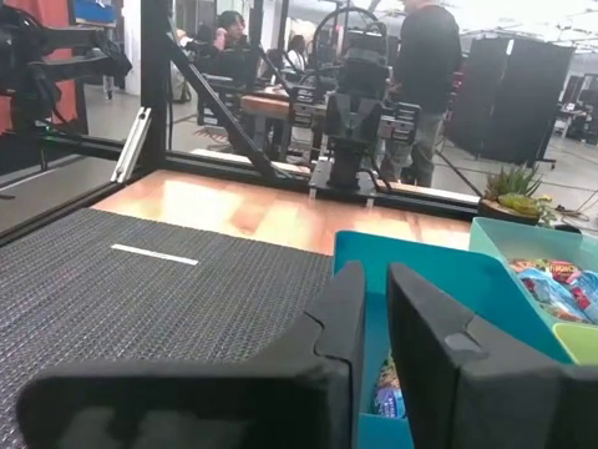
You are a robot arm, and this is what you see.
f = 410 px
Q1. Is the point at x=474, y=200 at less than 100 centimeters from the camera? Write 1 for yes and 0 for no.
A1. 1

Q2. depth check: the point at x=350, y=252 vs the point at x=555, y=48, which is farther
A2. the point at x=555, y=48

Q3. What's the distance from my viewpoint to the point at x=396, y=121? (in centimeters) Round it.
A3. 58 centimeters

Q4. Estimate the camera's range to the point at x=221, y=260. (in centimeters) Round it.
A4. 49 centimeters

